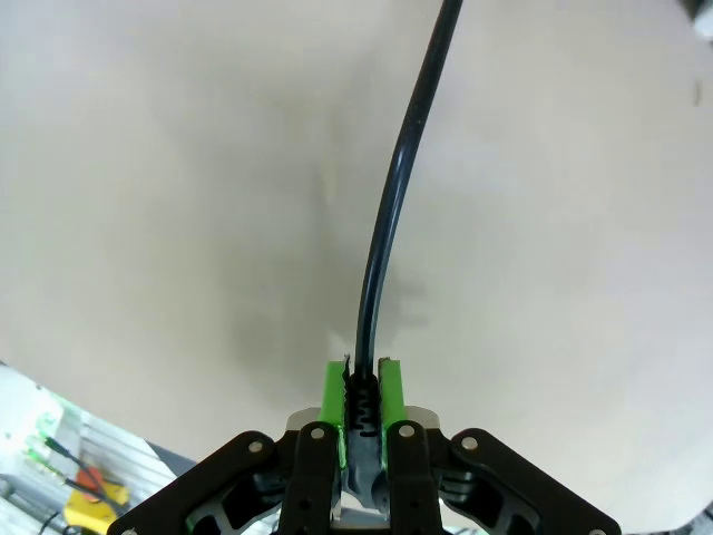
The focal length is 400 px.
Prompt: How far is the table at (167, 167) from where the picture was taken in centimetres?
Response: 15.8cm

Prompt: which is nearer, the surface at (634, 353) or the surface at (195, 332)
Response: the surface at (195, 332)

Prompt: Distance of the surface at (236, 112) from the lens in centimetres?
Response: 15.2cm

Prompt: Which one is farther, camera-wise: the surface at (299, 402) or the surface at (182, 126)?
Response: the surface at (299, 402)

